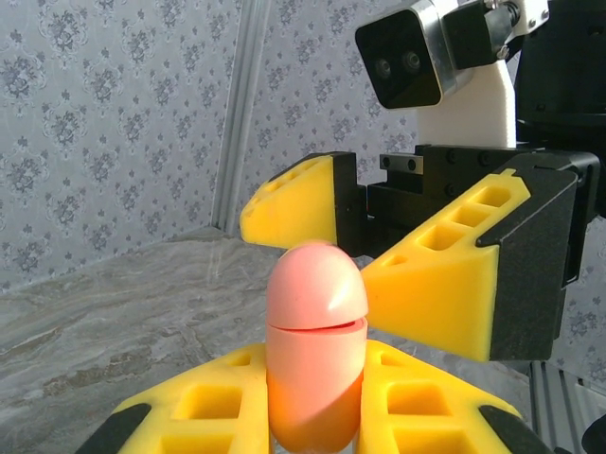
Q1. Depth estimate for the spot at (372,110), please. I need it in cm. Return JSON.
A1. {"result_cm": 73.0}

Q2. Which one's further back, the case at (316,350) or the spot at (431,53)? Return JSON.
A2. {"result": "spot at (431,53)"}

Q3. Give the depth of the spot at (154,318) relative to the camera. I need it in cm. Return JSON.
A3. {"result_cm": 54.9}

